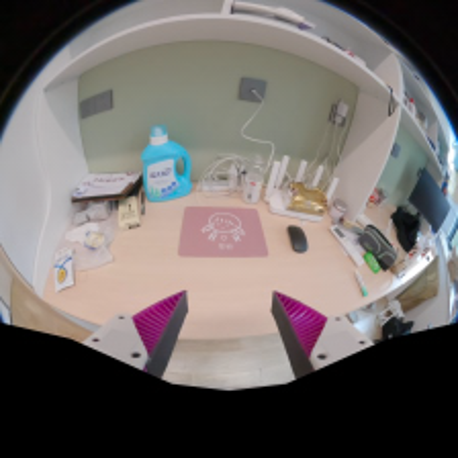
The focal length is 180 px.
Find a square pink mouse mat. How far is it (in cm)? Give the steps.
Position in the image: (221, 232)
Opposite edges: (180, 232), (262, 232)
Apparent size = 262 - 180 = 82 px
True size ≈ 26.2 cm
Distance from the camera = focal length * true size / apparent size = 180 * 26.2 / 82 = 57.5 cm
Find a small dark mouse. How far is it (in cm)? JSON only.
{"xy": [297, 238], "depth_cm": 53.6}
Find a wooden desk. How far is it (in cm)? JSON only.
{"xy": [144, 277], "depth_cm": 42.2}
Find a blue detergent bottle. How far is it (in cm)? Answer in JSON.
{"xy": [166, 164], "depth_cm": 53.9}
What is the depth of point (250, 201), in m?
0.66
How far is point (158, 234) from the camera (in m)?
0.53
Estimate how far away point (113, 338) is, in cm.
6.7
